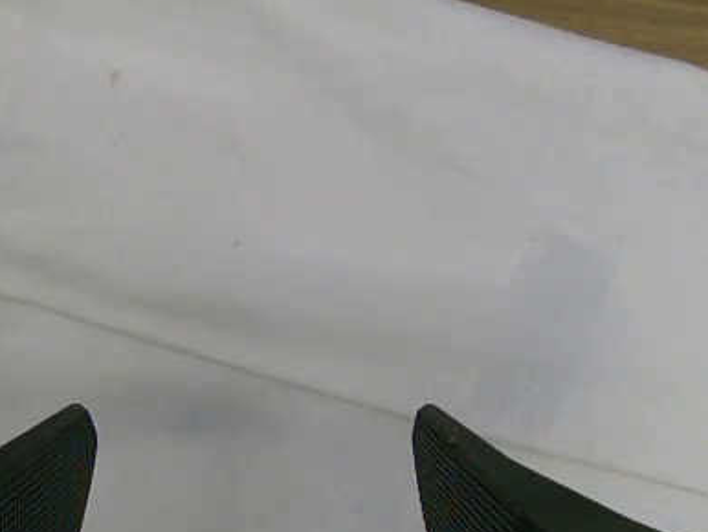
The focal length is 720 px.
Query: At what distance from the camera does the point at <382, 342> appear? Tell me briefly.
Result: I'd estimate 0.225 metres.
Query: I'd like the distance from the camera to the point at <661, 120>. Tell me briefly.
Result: Estimated at 0.240 metres.
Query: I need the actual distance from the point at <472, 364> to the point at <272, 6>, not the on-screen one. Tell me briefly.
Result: It's about 0.126 metres.
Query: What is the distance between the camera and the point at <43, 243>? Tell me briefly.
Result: 0.211 metres or so.
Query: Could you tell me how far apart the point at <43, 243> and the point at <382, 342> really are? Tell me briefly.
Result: About 0.108 metres apart.
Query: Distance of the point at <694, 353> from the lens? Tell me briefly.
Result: About 0.238 metres from the camera.
